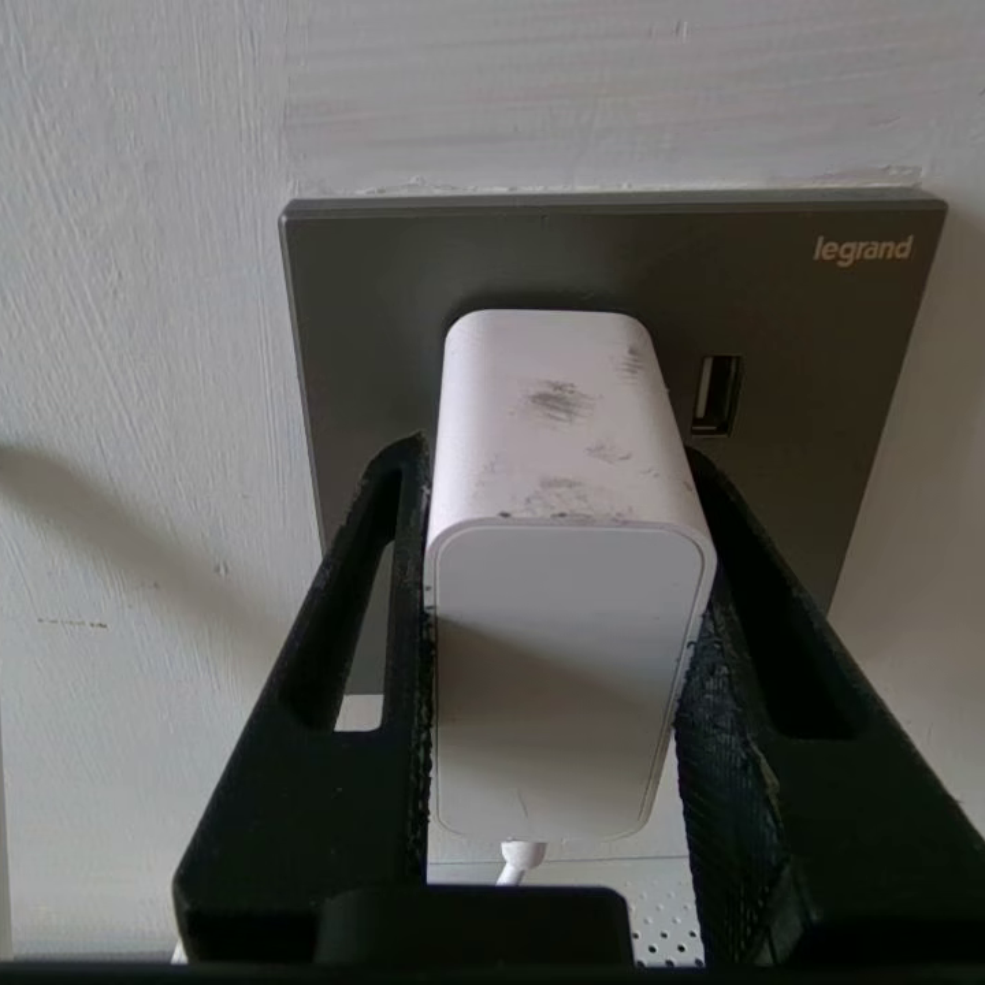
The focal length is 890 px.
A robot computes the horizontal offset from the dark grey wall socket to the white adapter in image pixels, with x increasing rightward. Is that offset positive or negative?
negative

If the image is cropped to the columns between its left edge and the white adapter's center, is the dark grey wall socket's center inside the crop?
no

